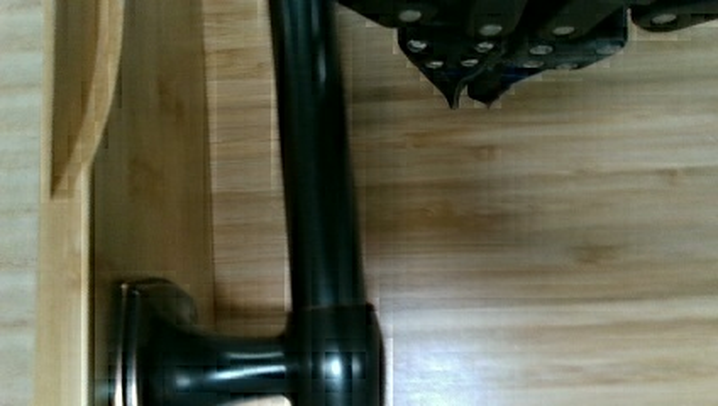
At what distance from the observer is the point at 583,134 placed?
0.22 meters

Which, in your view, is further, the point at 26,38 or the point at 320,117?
the point at 26,38

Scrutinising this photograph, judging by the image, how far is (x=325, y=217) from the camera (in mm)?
153

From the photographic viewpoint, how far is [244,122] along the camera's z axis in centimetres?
22.5

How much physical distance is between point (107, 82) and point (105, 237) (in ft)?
0.14

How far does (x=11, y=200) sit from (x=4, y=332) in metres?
0.05

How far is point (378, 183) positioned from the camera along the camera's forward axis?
0.714ft

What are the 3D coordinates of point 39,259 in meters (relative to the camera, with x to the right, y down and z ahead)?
(-0.075, 0.014, 0.120)

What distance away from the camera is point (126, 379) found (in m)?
0.12

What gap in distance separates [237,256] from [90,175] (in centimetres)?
9.1

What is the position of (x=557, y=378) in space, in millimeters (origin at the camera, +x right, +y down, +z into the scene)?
(72, 68, 198)

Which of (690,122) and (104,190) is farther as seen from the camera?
(690,122)

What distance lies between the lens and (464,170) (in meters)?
0.22

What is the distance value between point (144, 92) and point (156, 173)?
0.03 m

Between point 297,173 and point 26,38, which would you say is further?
point 26,38

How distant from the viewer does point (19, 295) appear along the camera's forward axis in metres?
0.21

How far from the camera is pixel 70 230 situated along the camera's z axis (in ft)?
0.40

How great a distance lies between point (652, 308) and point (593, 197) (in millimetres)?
48

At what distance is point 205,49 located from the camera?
234mm

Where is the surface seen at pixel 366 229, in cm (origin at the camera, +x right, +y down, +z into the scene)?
(0.0, 1.3, 21.3)

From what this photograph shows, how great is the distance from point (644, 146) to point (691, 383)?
0.307ft
